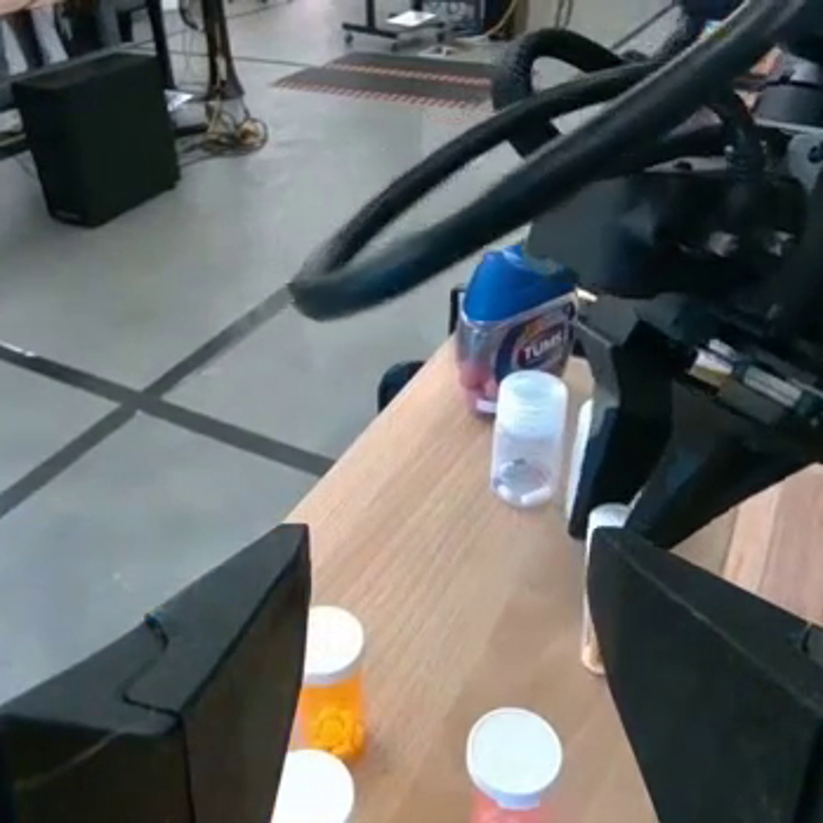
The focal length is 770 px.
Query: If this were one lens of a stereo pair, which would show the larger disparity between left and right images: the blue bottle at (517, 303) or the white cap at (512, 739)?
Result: the white cap
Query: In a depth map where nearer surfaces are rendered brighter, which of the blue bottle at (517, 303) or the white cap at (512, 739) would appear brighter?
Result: the white cap
